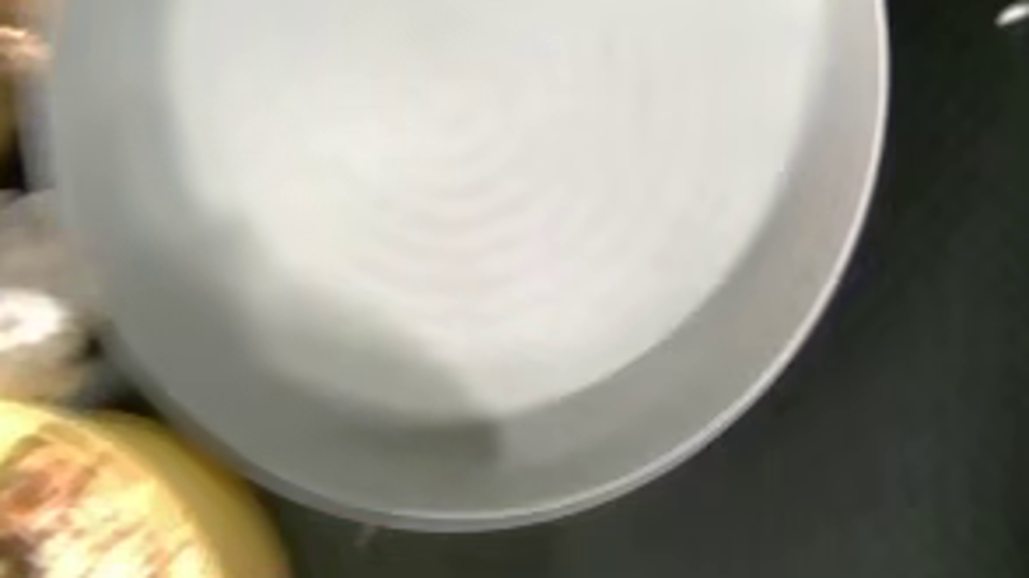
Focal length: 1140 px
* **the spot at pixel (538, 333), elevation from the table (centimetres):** 0.0
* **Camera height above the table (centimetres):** 24.7
